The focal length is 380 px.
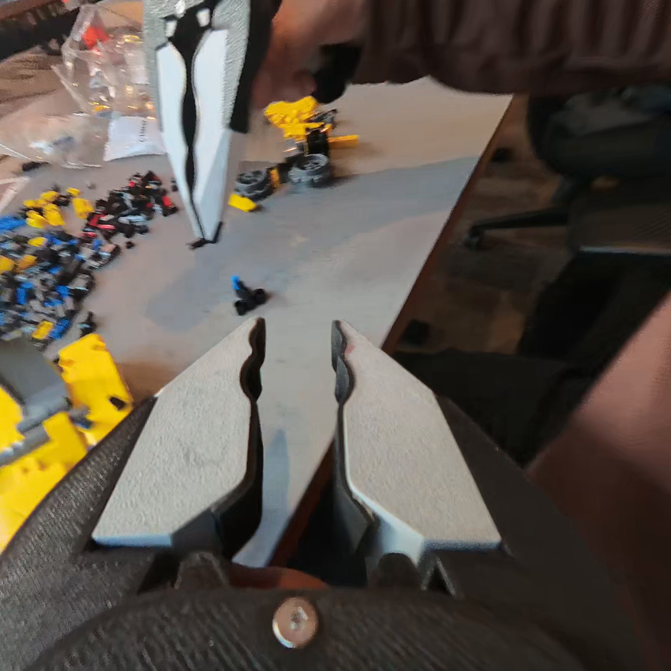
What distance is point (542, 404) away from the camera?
28.8 centimetres

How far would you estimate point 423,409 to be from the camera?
92 millimetres

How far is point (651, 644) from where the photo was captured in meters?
0.131

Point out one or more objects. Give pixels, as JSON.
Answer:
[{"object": "yellow sub-assembly", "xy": [303, 122]}, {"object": "black pin", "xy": [202, 242]}]

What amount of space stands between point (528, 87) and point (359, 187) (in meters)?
0.130

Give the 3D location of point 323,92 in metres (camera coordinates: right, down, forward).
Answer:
(-0.011, -0.166, 0.271)

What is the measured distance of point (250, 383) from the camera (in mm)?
101

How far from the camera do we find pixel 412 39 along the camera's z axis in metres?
0.236

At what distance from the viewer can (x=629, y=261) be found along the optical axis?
10.48 inches

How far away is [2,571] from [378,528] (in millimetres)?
61

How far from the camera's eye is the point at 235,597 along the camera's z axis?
49mm

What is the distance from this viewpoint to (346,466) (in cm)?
7.5

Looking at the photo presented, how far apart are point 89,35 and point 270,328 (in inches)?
18.81

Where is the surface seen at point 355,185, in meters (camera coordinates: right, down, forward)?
(0.014, -0.129, 0.343)

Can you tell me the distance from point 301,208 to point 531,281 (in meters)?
1.055
